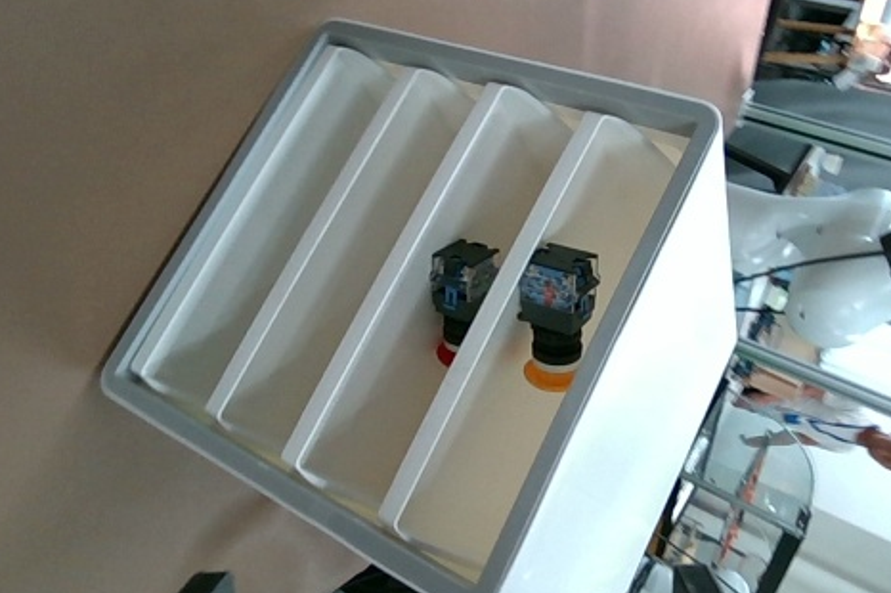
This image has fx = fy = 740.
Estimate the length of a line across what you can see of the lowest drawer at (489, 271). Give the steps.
True span ≈ 28.8 cm
Opposite edges: (330, 534), (607, 78)
Span in the image = √((607 − 330)² + (534 − 78)²) = 534 px
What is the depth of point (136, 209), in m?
0.44
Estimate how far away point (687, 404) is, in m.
0.56
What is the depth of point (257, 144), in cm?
48.1
